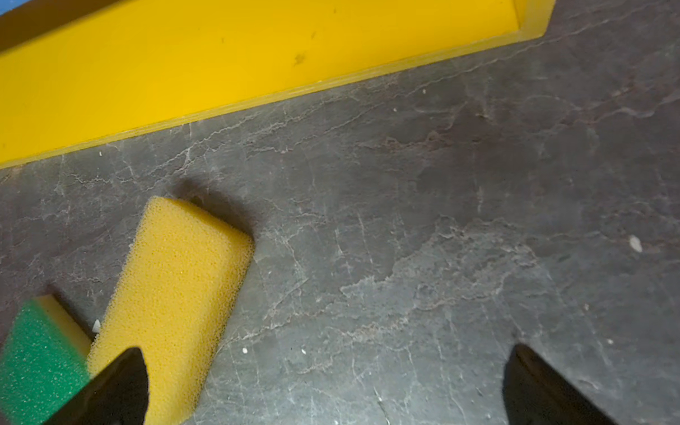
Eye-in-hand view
Identify the one closer to the camera: the spot at pixel (240, 354) or the spot at pixel (570, 46).
=> The spot at pixel (570, 46)
Depth check: is the spot at pixel (74, 228) in front of the spot at pixel (517, 420) from the camera's point of view?
=> Nope
How far off is the spot at pixel (570, 46) from the spot at pixel (74, 228)?
=> 35.1 centimeters
Pick the farther one: the spot at pixel (240, 415) or the spot at pixel (423, 354).
=> The spot at pixel (240, 415)
In this picture, how far from the camera is the spot at pixel (568, 277)?
=> 18.0 centimeters
Distance, the spot at pixel (240, 354) to the spot at pixel (423, 354)?
=> 10.8 centimeters
